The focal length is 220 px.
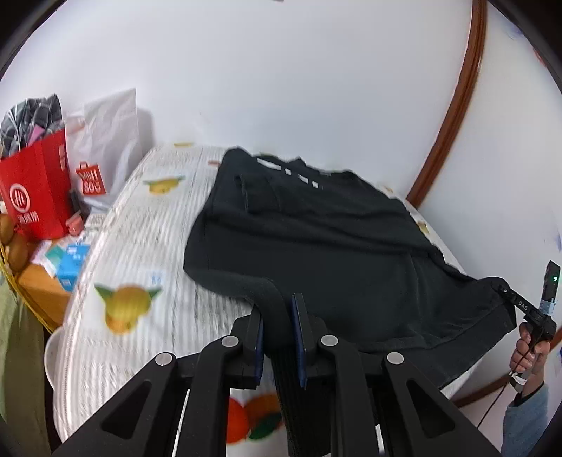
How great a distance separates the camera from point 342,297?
0.267 metres

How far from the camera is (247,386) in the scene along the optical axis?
0.065 meters

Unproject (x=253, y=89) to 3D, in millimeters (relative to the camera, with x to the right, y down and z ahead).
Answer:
(-61, -408, 465)

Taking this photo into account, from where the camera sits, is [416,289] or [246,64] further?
[246,64]

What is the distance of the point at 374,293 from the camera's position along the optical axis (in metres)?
0.287

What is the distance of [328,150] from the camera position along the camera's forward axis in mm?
632

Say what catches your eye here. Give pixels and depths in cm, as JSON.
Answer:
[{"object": "worktop", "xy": [148, 246], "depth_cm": 24.5}]

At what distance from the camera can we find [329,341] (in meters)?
0.076

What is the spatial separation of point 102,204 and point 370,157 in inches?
33.49

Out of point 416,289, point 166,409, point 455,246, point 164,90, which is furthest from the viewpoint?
point 455,246

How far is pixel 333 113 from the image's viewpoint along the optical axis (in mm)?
547

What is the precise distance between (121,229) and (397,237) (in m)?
0.493

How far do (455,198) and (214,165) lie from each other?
34.26 inches

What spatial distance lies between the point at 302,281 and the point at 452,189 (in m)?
0.815

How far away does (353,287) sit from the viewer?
0.286m

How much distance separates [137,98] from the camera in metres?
0.392

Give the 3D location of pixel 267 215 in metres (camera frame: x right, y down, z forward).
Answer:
(-0.014, -0.045, 0.339)

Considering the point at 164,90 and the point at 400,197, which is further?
the point at 400,197
